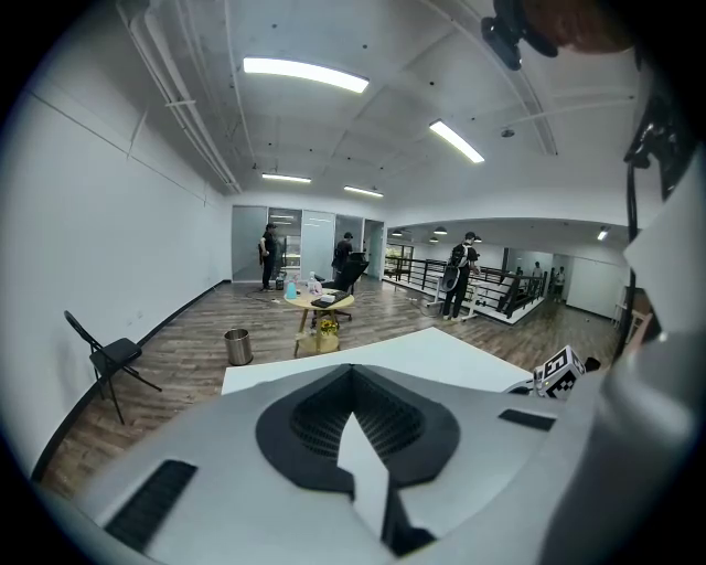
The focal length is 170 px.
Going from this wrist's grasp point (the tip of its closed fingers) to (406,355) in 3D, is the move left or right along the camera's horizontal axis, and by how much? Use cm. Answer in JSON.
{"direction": "right", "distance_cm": 19.4}

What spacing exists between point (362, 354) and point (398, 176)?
5632mm

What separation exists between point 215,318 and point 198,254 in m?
1.680

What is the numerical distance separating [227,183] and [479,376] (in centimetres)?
522.7

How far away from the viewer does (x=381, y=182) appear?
5.211 m

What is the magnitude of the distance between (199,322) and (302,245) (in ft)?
12.187

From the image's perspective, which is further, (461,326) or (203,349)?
(461,326)

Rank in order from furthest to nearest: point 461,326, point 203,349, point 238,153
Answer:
point 238,153 > point 461,326 > point 203,349

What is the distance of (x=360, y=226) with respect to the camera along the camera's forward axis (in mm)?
5732

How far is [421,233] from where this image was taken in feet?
17.717

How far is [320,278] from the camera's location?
7.421 feet

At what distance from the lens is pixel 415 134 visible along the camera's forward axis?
265.6 cm

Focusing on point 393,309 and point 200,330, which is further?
point 393,309

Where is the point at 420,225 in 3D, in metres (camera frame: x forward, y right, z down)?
(4.762, 2.137, -1.769)

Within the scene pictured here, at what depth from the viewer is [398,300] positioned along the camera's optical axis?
389.8 centimetres

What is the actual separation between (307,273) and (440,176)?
4.805 meters

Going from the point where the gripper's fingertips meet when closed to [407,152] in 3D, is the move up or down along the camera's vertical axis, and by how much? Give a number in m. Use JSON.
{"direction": "up", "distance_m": 3.278}

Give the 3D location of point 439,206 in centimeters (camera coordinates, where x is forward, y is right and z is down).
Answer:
(394.1, 236.3, -204.4)

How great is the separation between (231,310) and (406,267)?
5.396 metres

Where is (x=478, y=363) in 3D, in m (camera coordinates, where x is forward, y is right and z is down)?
(0.496, 0.470, 0.298)

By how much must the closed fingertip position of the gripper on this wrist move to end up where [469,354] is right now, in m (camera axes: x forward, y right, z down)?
(0.449, 0.465, 0.234)

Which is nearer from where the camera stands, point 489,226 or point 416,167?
point 489,226

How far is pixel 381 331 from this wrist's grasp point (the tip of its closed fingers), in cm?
235.9

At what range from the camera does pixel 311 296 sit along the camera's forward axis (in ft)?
4.261

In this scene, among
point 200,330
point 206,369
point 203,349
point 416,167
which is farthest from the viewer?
point 416,167

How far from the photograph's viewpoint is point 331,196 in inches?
201.96

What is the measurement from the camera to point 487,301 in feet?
10.674
